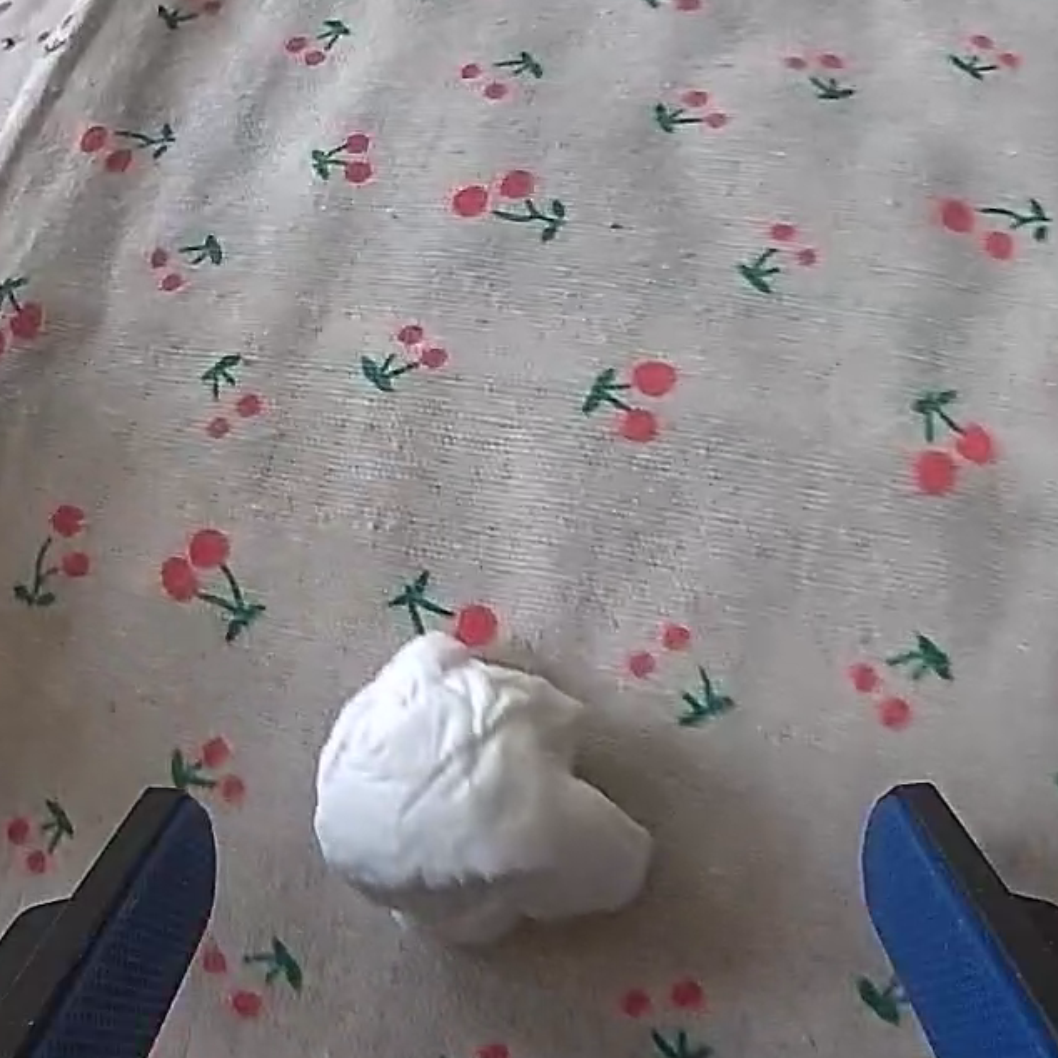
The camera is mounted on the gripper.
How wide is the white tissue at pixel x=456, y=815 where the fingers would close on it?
4.2 centimeters.
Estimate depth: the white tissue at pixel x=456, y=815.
11.1 centimeters.
